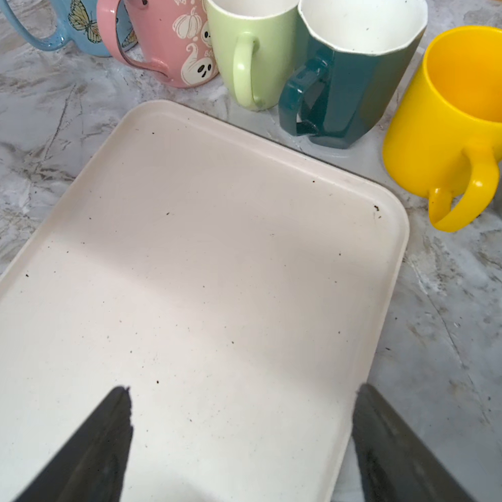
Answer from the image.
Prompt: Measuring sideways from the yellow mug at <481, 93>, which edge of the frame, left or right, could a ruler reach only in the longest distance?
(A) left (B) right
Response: (A)

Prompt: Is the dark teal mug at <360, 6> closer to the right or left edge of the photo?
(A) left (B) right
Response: (B)

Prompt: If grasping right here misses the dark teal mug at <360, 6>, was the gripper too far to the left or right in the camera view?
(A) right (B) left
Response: (B)

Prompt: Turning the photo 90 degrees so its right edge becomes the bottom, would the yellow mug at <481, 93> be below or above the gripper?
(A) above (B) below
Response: (B)

